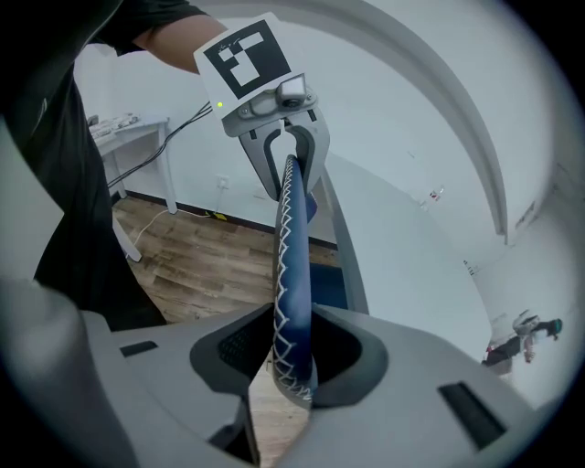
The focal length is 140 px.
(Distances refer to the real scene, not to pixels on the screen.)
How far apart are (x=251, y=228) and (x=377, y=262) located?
106.8cm

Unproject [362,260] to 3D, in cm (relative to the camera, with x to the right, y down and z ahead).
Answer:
(10.9, 3.7, 20.0)

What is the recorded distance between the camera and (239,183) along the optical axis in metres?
0.87

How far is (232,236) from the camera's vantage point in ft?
3.42

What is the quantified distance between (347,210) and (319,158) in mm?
167

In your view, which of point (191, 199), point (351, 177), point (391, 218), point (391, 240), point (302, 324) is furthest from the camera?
point (191, 199)

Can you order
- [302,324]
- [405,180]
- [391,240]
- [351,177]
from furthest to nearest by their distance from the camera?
1. [405,180]
2. [351,177]
3. [391,240]
4. [302,324]

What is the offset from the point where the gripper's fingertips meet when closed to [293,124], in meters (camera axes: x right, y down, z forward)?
(0.009, -0.169, 0.015)

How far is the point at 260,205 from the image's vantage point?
3.256ft

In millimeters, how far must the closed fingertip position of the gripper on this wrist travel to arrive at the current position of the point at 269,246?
1013

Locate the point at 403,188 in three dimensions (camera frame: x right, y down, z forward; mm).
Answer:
(780, -332, 789)

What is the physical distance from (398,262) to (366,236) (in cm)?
8.3

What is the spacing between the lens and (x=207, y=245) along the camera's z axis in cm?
91.7

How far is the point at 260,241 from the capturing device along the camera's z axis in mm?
1102

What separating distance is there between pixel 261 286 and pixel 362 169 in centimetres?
95.2

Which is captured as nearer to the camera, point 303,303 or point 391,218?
point 303,303

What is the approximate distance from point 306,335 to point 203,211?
1.24m

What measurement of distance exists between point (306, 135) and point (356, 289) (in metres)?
0.21

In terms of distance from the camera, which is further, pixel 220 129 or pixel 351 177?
pixel 220 129

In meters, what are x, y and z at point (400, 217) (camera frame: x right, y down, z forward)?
(0.379, -0.066, 0.409)

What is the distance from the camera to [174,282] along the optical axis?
2.216ft

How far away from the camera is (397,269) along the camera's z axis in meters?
0.21

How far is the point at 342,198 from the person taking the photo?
1.043 feet

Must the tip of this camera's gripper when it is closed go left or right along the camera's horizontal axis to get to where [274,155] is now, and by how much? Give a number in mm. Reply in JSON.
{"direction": "left", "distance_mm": 95}

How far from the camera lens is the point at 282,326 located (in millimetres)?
69

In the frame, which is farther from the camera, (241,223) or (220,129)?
(241,223)

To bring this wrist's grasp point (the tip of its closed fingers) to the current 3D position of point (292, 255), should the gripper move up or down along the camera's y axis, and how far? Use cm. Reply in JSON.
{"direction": "up", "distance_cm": 3.9}
